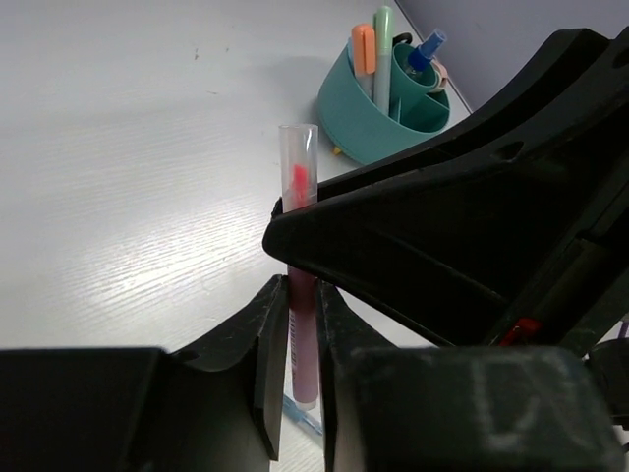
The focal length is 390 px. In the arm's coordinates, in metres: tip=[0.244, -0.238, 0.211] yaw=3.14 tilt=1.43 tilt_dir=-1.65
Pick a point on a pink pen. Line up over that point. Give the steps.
Pink pen: at (298, 138)
Where the gripper would land: (302, 283)
Gap right in the picture ~ -0.022 m
Gap up in the picture ~ 0.031 m
Picture right, in the arm's axes = (cos(yaw), sin(yaw)) = (cos(3.14), sin(3.14)) = (-1.000, 0.002)
Picture up, in the arm's axes = (-sin(yaw), cos(yaw)) = (-0.002, -1.000)
Move = gap right * picture right + gap up * picture up = -0.022 * (-1.000, 0.002) + 0.031 * (-0.002, -1.000) = (0.022, -0.031) m
Goal = tip + move = (0.244, -0.238) + (0.022, -0.031) = (0.266, -0.269) m
Length of the move = sqrt(0.022**2 + (-0.031)**2) = 0.038 m
Lined up before the move (within 0.02 m)? 0.038 >= 0.02, so no
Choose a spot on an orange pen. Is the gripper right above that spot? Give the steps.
Orange pen: at (364, 34)
Where the gripper would land: (302, 283)
Gap right in the picture ~ 0.085 m
Gap up in the picture ~ 0.298 m
Picture right, in the arm's axes = (cos(yaw), sin(yaw)) = (cos(3.14), sin(3.14)) = (-1.000, 0.002)
Picture up, in the arm's axes = (-sin(yaw), cos(yaw)) = (-0.002, -1.000)
Move = gap right * picture right + gap up * picture up = 0.085 * (-1.000, 0.002) + 0.298 * (-0.002, -1.000) = (-0.086, -0.298) m
Goal = tip + move = (0.244, -0.238) + (-0.086, -0.298) = (0.158, -0.536) m
Length of the move = sqrt((-0.086)**2 + (-0.298)**2) = 0.310 m
Lined up (within 0.02 m)? 0.310 >= 0.02, so no
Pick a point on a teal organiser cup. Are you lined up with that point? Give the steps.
Teal organiser cup: at (368, 135)
Where the gripper would land: (302, 283)
Gap right in the picture ~ 0.134 m
Gap up in the picture ~ 0.252 m
Picture right, in the arm's axes = (cos(yaw), sin(yaw)) = (cos(3.14), sin(3.14)) = (-1.000, 0.002)
Picture up, in the arm's axes = (-sin(yaw), cos(yaw)) = (-0.002, -1.000)
Move = gap right * picture right + gap up * picture up = 0.134 * (-1.000, 0.002) + 0.252 * (-0.002, -1.000) = (-0.135, -0.252) m
Goal = tip + move = (0.244, -0.238) + (-0.135, -0.252) = (0.109, -0.490) m
Length of the move = sqrt((-0.135)**2 + (-0.252)**2) = 0.286 m
Lined up (within 0.02 m)? 0.286 >= 0.02, so no
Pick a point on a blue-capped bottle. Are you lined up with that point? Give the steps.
Blue-capped bottle: at (423, 54)
Where the gripper would land: (302, 283)
Gap right in the picture ~ 0.159 m
Gap up in the picture ~ 0.313 m
Picture right, in the arm's axes = (cos(yaw), sin(yaw)) = (cos(3.14), sin(3.14)) = (-1.000, 0.002)
Picture up, in the arm's axes = (-sin(yaw), cos(yaw)) = (-0.002, -1.000)
Move = gap right * picture right + gap up * picture up = 0.159 * (-1.000, 0.002) + 0.313 * (-0.002, -1.000) = (-0.160, -0.313) m
Goal = tip + move = (0.244, -0.238) + (-0.160, -0.313) = (0.084, -0.551) m
Length of the move = sqrt((-0.160)**2 + (-0.313)**2) = 0.352 m
Lined up (within 0.02 m)? 0.352 >= 0.02, so no
